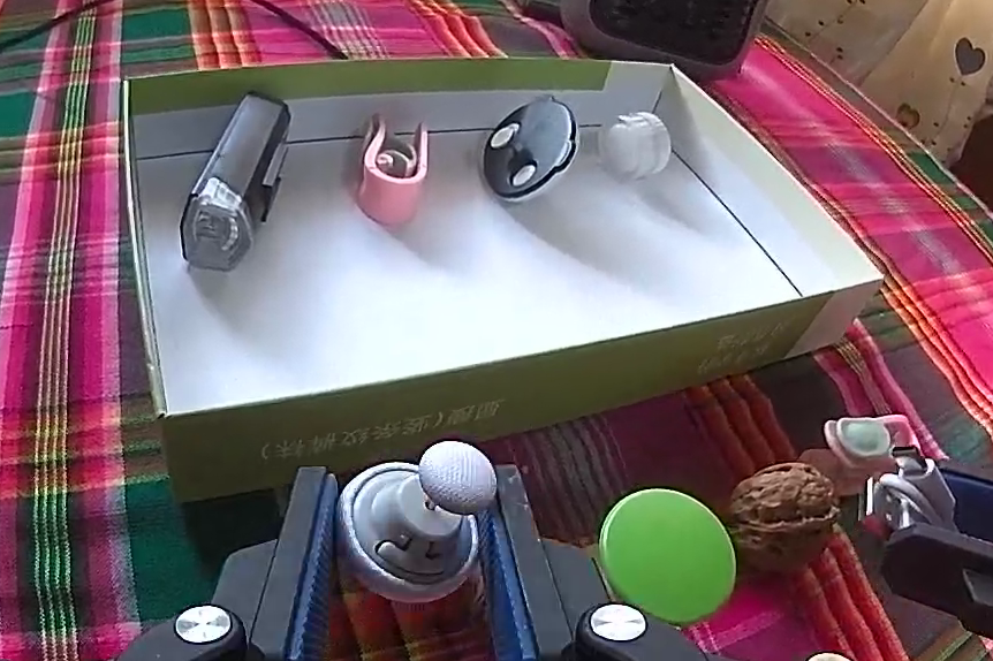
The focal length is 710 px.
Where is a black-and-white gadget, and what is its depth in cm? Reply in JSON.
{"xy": [524, 149], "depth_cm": 25.7}
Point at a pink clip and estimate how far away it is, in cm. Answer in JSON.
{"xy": [394, 172], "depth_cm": 24.8}
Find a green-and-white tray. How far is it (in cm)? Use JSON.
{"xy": [461, 419], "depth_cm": 17.1}
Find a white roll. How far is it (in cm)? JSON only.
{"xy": [634, 143], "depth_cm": 27.2}
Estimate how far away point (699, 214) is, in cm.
27.9
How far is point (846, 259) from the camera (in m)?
0.226
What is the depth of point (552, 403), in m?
0.181
